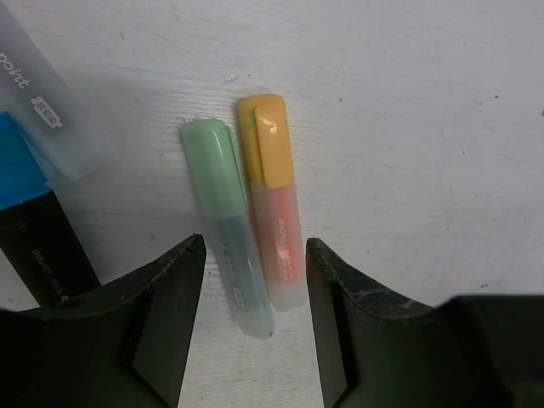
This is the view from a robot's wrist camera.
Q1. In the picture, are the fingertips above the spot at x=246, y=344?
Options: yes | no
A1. yes

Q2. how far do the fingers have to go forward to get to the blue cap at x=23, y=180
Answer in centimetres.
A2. 0.9cm

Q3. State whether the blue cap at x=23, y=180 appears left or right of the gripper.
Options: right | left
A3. left

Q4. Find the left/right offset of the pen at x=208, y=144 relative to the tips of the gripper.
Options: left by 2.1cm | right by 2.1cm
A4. left by 2.1cm

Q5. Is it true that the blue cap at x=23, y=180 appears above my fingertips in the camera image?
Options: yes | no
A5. yes

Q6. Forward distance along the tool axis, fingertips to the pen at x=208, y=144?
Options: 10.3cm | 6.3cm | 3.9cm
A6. 3.9cm

